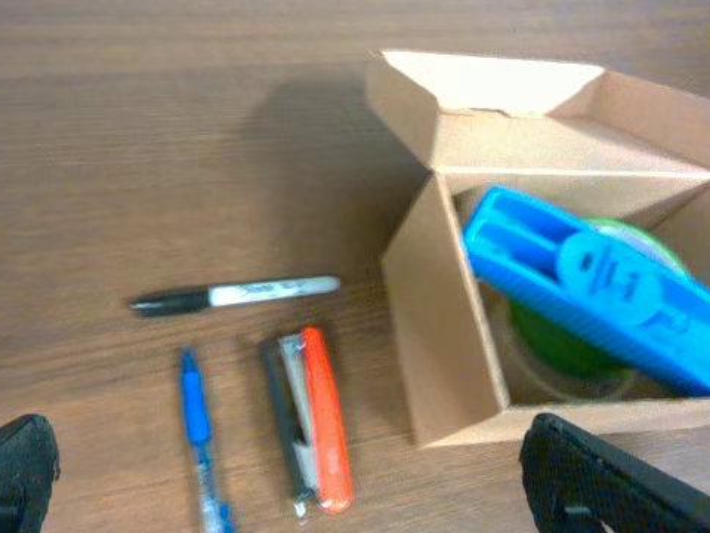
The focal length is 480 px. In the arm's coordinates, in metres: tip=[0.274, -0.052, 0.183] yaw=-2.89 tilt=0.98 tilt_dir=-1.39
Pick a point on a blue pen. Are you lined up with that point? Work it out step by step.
Blue pen: pixel (215, 510)
Spot straight below the gripper: (250, 502)
Offset right in the image ≈ -0.019 m
Offset up in the image ≈ -0.004 m
Image right, in the arm's axes = (cos(yaw), sin(yaw)) = (cos(-2.89), sin(-2.89)) = (-0.969, -0.249)
Image up, in the arm's axes = (-sin(yaw), cos(yaw)) = (0.249, -0.969)
Move = offset right * image right + offset up * image up = -0.019 * (-0.969, -0.249) + (-0.004) * (0.249, -0.969) = (0.017, 0.009) m
Goal = tip + move = (0.274, -0.052) + (0.017, 0.009) = (0.291, -0.043) m
Distance to move = sqrt(0.017^2 + 0.009^2) = 0.019 m
Lined up (within 0.02 m)? 0.019 < 0.02, so yes
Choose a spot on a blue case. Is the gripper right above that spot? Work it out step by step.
Blue case: pixel (629, 304)
Spot straight below the gripper: (250, 502)
Offset right in the image ≈ 0.181 m
Offset up in the image ≈ 0.087 m
Image right, in the arm's axes = (cos(yaw), sin(yaw)) = (cos(-2.89), sin(-2.89)) = (-0.969, -0.249)
Image up, in the arm's axes = (-sin(yaw), cos(yaw)) = (0.249, -0.969)
Move = offset right * image right + offset up * image up = 0.181 * (-0.969, -0.249) + 0.087 * (0.249, -0.969) = (-0.154, -0.129) m
Goal = tip + move = (0.274, -0.052) + (-0.154, -0.129) = (0.120, -0.181) m
Distance to move = sqrt((-0.154)^2 + (-0.129)^2) = 0.201 m
Lined up (within 0.02 m)? 0.201 >= 0.02, so no
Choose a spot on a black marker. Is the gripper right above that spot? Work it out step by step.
Black marker: pixel (182, 301)
Spot straight below the gripper: (250, 502)
Offset right in the image ≈ -0.050 m
Offset up in the image ≈ 0.114 m
Image right, in the arm's axes = (cos(yaw), sin(yaw)) = (cos(-2.89), sin(-2.89)) = (-0.969, -0.249)
Image up, in the arm's axes = (-sin(yaw), cos(yaw)) = (0.249, -0.969)
Move = offset right * image right + offset up * image up = -0.050 * (-0.969, -0.249) + 0.114 * (0.249, -0.969) = (0.077, -0.098) m
Goal = tip + move = (0.274, -0.052) + (0.077, -0.098) = (0.351, -0.150) m
Distance to move = sqrt(0.077^2 + (-0.098)^2) = 0.125 m
Lined up (within 0.02 m)? 0.125 >= 0.02, so no
